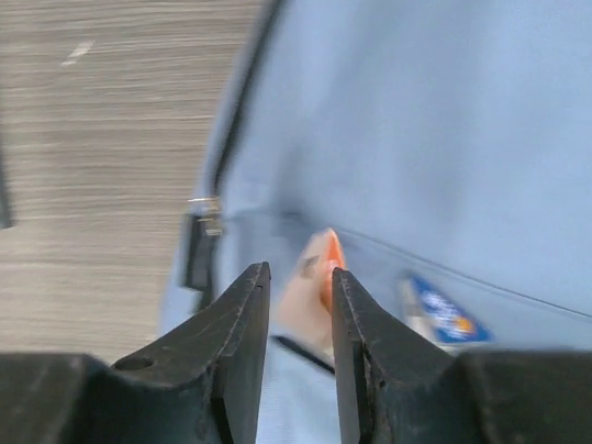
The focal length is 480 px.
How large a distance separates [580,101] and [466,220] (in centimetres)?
7.0

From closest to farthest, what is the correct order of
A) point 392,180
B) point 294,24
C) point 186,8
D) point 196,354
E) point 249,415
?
point 196,354
point 249,415
point 294,24
point 392,180
point 186,8

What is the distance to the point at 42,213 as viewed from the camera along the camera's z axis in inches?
13.57

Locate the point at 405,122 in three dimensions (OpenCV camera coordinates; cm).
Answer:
(5.0, -4.6, 21.7)

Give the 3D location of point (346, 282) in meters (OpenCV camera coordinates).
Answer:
(0.013, 0.016, 0.126)

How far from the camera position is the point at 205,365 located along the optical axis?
73 mm

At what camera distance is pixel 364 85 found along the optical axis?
210 millimetres

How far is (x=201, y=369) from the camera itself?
7.0 centimetres

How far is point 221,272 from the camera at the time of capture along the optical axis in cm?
24.2

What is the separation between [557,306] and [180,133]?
24.6cm

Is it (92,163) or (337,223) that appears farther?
(92,163)

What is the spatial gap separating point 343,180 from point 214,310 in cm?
13.9

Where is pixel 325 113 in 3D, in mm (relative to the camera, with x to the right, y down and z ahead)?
(13, -49, 215)

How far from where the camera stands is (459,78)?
0.671 feet

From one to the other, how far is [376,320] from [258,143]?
0.139m

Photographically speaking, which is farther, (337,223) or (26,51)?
(26,51)

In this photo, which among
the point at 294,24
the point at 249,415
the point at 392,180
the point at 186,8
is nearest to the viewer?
the point at 249,415

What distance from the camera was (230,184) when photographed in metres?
0.229

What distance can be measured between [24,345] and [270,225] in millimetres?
252

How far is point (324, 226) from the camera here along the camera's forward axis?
243 mm

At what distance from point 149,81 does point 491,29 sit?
21.7 centimetres

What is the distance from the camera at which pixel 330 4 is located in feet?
0.647
